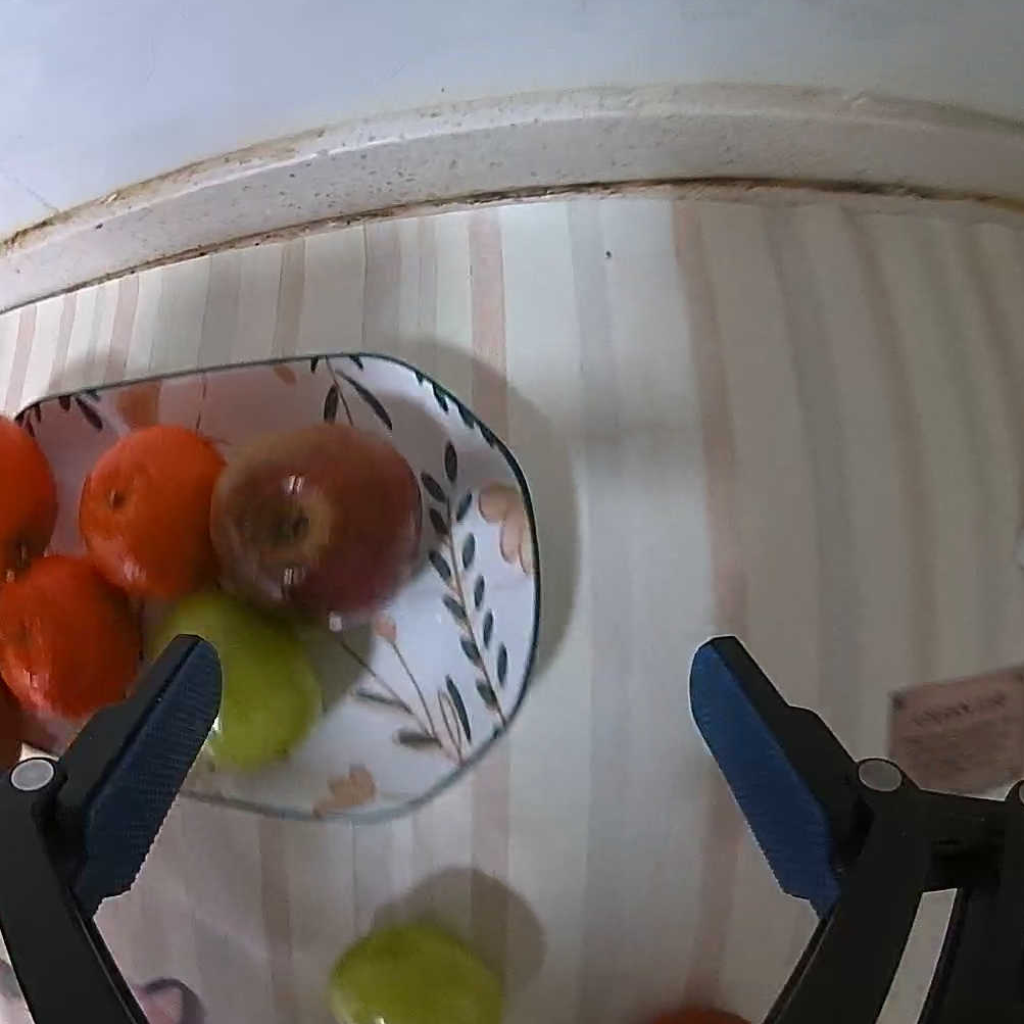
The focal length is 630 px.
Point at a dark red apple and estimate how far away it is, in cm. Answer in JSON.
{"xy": [315, 522], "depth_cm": 16.5}
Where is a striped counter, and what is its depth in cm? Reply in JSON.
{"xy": [765, 409], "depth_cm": 20.8}
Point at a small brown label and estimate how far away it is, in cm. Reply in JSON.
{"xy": [964, 731], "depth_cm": 16.4}
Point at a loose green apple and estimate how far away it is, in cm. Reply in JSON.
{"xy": [418, 996], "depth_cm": 14.4}
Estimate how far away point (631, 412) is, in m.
0.218
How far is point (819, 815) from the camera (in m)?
0.061
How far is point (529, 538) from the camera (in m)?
0.186
